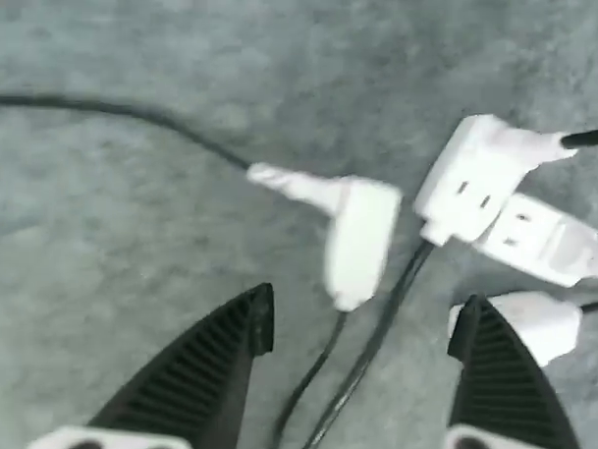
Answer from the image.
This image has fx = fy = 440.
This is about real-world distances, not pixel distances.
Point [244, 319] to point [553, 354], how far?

The distance from point [244, 319] to point [553, 354] is 15.0 centimeters.

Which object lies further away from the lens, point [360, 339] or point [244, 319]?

Of the two, point [360, 339] and point [244, 319], the farther is point [360, 339].

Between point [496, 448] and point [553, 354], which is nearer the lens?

Of point [553, 354] and point [496, 448], the shallower in depth is point [496, 448].

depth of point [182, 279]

The z-distance from the camera to point [182, 279] is 21.2 centimeters.

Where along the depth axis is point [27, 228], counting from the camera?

Point [27, 228] is at a depth of 20.2 centimeters.

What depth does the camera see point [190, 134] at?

The depth of point [190, 134] is 19.7 centimeters.

